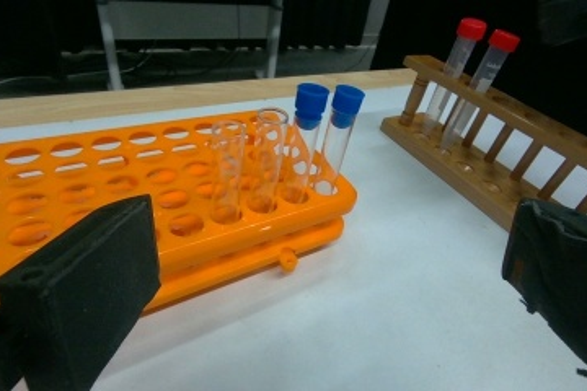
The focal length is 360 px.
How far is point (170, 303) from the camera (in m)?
0.202
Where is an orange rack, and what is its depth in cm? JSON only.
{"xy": [31, 183], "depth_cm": 19.3}
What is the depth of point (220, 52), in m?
2.134
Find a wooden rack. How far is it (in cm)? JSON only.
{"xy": [494, 184], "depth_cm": 33.0}
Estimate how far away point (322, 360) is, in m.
0.191
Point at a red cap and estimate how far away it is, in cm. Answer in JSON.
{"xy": [473, 26], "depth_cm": 29.3}
